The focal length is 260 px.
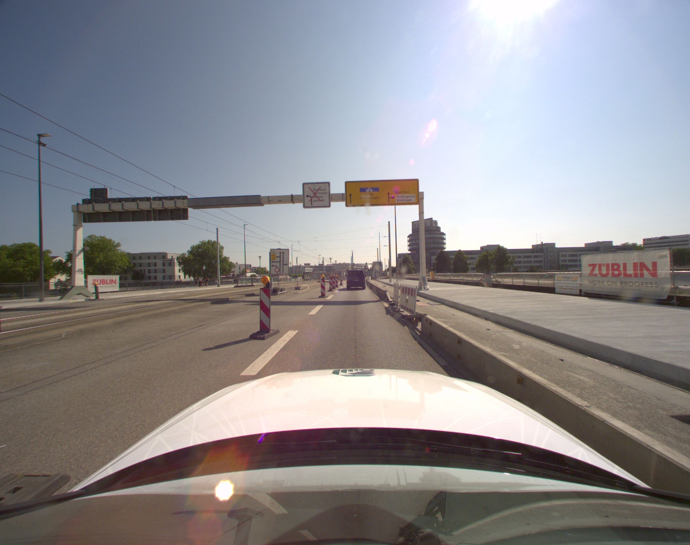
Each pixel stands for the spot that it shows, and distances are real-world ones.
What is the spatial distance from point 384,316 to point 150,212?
2308cm

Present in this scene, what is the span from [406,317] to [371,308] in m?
2.86

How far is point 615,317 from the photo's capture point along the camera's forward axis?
678 cm

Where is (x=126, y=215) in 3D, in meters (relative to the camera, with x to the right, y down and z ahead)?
(-18.92, -4.66, 21.90)

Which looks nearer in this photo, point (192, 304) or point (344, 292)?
point (192, 304)

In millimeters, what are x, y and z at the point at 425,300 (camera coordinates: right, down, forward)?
(4417, 1673, 15076)

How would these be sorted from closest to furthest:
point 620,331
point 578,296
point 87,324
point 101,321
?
point 620,331 < point 87,324 < point 101,321 < point 578,296

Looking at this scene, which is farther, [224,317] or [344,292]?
[344,292]

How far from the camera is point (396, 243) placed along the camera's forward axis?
3469 cm

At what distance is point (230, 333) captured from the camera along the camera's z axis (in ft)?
22.2

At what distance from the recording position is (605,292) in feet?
36.1

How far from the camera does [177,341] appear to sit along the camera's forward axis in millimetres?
5979

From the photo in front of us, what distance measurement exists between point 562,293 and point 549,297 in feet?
9.47

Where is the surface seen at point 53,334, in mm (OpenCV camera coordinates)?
(-6965, 1461, 6062)

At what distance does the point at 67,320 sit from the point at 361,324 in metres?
9.10

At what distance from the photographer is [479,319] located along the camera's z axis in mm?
8608

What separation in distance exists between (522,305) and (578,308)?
1595 mm

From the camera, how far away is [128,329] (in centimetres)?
712

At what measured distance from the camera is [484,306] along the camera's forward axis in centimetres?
978

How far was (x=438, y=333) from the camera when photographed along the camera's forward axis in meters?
5.13

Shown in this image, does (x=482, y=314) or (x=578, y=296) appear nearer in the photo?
(x=482, y=314)

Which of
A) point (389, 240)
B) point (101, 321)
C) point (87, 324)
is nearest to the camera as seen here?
point (87, 324)

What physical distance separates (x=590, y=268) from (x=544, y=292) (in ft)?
7.70
